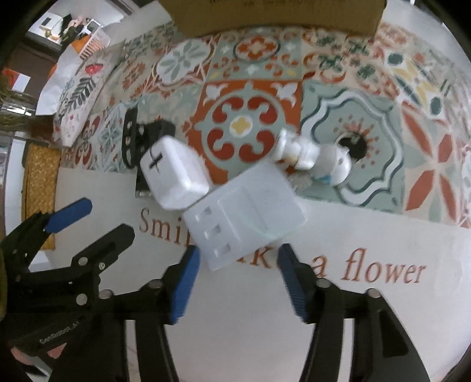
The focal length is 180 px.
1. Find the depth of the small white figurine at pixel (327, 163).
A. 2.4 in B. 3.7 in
B.
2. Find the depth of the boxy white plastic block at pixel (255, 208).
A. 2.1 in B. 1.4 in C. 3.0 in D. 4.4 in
D.
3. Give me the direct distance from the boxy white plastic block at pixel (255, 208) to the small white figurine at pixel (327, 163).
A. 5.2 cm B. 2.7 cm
A.
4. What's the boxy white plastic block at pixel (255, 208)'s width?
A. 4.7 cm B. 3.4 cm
A.
